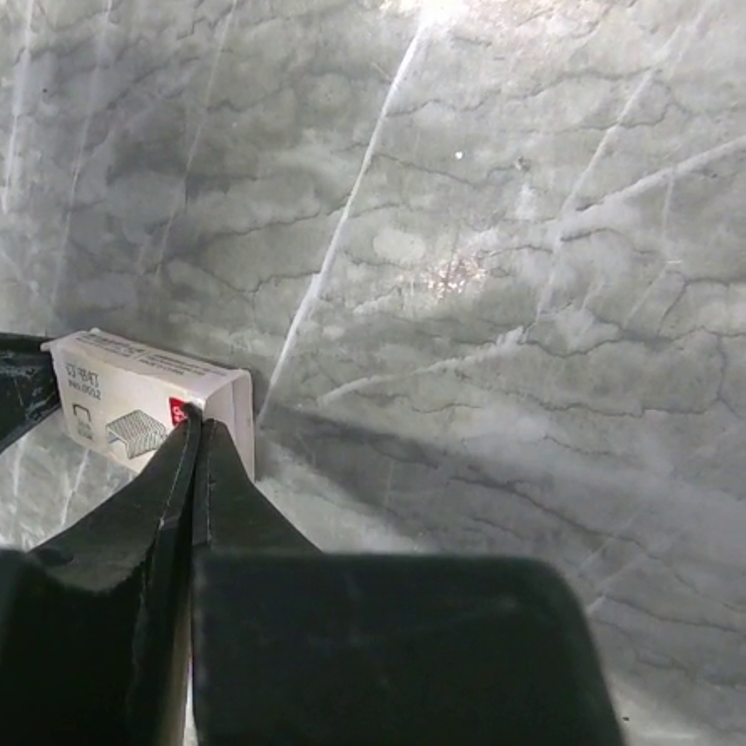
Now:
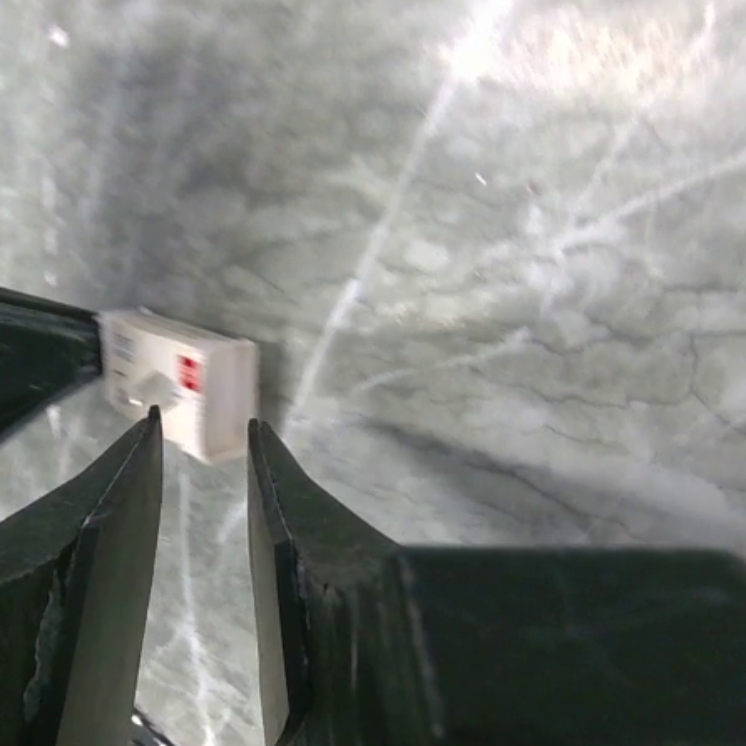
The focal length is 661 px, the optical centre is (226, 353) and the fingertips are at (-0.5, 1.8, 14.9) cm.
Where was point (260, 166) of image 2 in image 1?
[197, 145]
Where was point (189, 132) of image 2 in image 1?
[113, 108]
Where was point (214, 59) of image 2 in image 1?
[133, 18]
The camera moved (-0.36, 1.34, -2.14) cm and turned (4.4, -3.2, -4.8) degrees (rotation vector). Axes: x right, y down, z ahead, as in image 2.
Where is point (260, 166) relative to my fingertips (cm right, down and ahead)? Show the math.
Match in image 1: (197, 145)
Lens distortion: small
Corrected for the turn = (197, 145) rotated by (-4.4, 3.2, 4.8) degrees = (249, 199)
Disparity in y = 199 − 166 = 33 px
Pixels from centre = 199 − 353 = -154 px
Depth = (focal length × move down − pixels from centre × move ahead) / disparity = (661 × 1.34 − (-154) × (-2.14)) / 33 = (885.74 − 329.56) / 33 = 556.18 / 33 = 16.9 cm
Right of the camera = (x − centre x) × depth / focal length = (260 − 226) × 16.9 / 661 = 0.9 cm
Down from the camera = (y − centre y) × depth / focal length = (166 − 353) × 16.9 / 661 = -4.8 cm
Offset = (right, down, depth) − fingertips = (0.9, -4.8, 16.9) − (-0.5, 1.8, 14.9) = (1.4, -6.6, 2.0) cm
Between the fingers? no
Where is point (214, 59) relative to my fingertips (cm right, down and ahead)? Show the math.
Match in image 1: (133, 18)
Lens distortion: small
Corrected for the turn = (133, 18) rotated by (-4.4, 3.2, 4.8) degrees = (198, 76)
Disparity in y = 76 − 59 = 17 px
Pixels from centre = 76 − 353 = -277 px
Depth = (focal length × move down − pixels from centre × move ahead) / disparity = (661 × 1.34 − (-277) × (-2.14)) / 17 = (885.74 − 592.78) / 17 = 292.96 / 17 = 17.2 cm
Right of the camera = (x − centre x) × depth / focal length = (214 − 226) × 17.2 / 661 = -0.3 cm
Down from the camera = (y − centre y) × depth / focal length = (59 − 353) × 17.2 / 661 = -7.7 cm
Offset = (right, down, depth) − fingertips = (-0.3, -7.7, 17.2) − (-0.5, 1.8, 14.9) = (0.2, -9.5, 2.3) cm
Between the fingers? no
